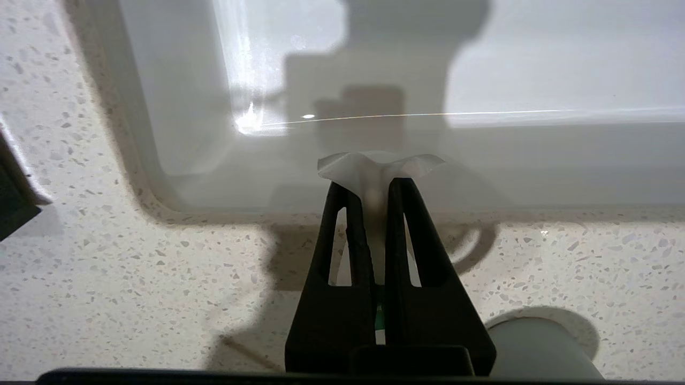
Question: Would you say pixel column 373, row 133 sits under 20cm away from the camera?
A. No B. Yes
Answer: A

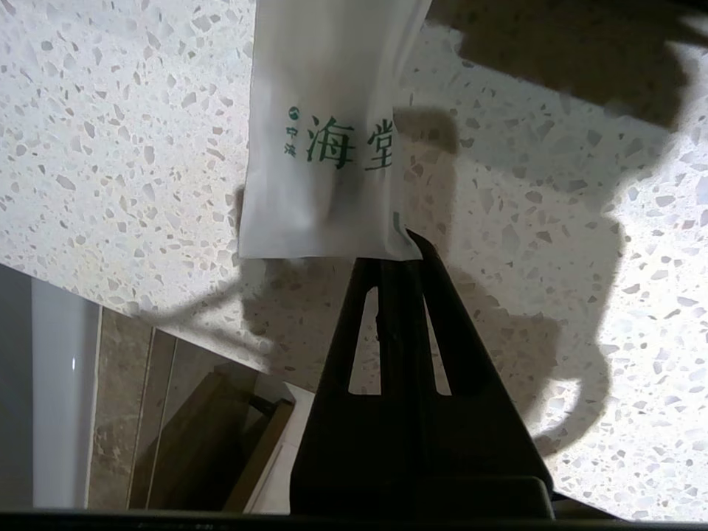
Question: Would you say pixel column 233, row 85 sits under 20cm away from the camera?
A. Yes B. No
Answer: A

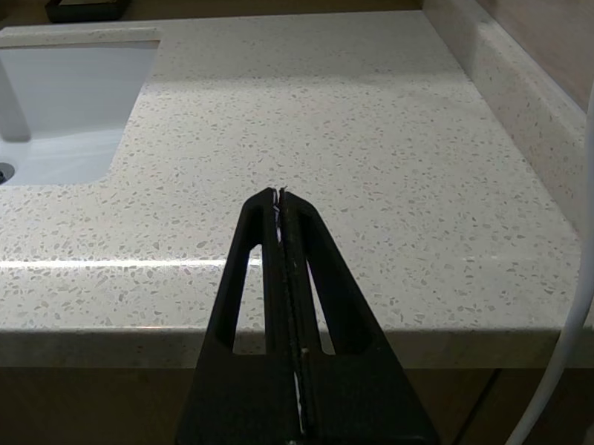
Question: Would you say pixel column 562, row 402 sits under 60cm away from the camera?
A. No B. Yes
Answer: B

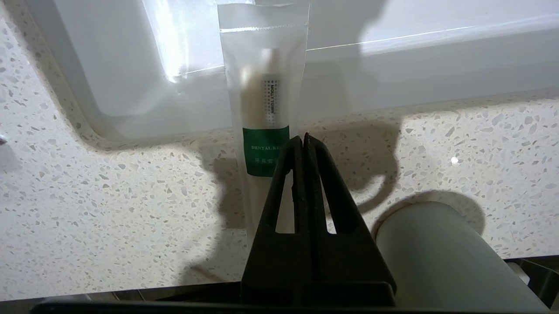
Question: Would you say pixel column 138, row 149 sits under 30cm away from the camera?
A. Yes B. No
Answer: A

